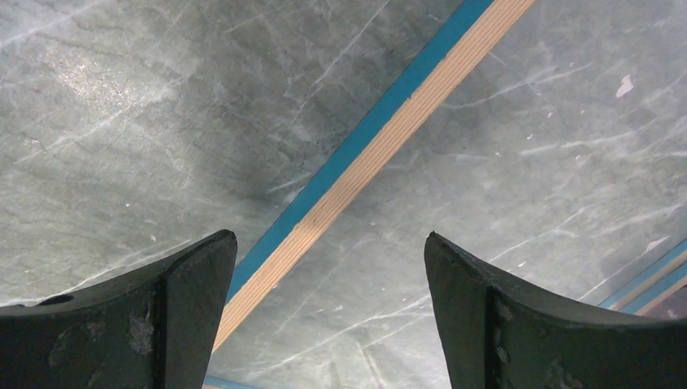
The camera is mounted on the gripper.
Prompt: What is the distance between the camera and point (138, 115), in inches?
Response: 5.8

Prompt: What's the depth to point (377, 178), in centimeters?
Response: 19.3

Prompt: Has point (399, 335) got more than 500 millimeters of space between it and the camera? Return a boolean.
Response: false

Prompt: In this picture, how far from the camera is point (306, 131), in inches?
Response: 6.6

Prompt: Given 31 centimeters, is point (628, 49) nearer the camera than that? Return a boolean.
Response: true

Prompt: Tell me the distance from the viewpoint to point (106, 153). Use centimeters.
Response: 15.1

